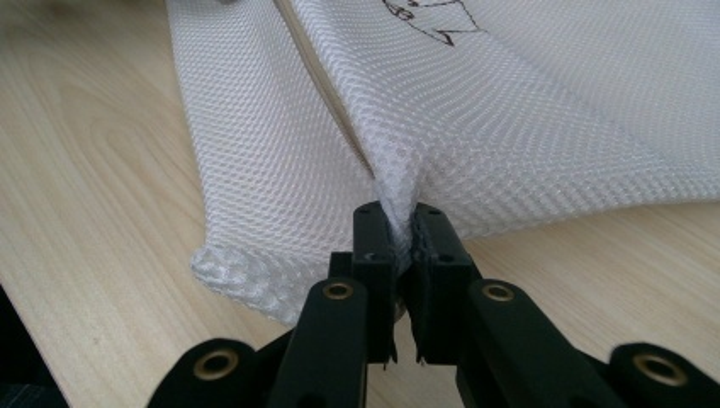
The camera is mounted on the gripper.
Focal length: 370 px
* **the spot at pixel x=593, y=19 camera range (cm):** 23.8
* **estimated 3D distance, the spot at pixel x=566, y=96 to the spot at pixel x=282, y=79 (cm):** 14.8
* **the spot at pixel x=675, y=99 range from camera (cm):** 19.8
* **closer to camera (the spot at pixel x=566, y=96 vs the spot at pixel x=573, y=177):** spot at pixel x=573, y=177
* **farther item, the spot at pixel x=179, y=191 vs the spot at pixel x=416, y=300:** spot at pixel x=179, y=191
